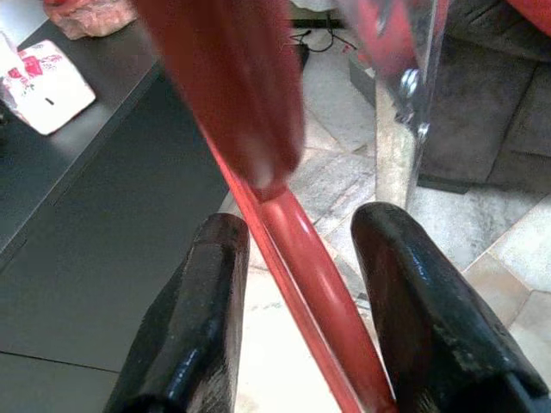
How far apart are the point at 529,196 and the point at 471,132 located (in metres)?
0.308

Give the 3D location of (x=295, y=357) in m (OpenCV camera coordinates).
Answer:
(0.034, 0.343, 0.790)

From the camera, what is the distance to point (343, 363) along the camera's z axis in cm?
8.7

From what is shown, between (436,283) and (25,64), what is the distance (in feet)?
2.045

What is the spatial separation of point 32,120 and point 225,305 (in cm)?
56.8

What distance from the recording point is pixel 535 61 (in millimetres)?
513

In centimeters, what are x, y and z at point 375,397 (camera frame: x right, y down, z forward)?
(2.2, 4.5, 8.2)

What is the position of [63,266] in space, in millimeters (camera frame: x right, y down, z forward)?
(-301, 84, 481)

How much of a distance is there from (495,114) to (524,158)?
126mm

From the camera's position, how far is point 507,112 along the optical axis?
1.983 feet

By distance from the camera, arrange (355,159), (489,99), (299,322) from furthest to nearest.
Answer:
(355,159), (489,99), (299,322)

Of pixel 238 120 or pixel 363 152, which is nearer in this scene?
pixel 238 120

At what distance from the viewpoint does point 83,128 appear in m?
0.506

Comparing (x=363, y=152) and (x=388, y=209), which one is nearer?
(x=388, y=209)

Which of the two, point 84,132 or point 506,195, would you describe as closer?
point 84,132

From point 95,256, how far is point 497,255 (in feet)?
2.665

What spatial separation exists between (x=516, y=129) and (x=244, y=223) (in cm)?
68.0

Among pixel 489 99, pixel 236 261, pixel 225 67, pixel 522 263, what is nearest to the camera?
pixel 225 67

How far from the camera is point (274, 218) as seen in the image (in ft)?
0.299

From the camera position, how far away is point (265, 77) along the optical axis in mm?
65

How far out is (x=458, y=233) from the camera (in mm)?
837

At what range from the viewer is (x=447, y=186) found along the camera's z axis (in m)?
0.869

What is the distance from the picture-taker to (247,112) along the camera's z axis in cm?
6.9
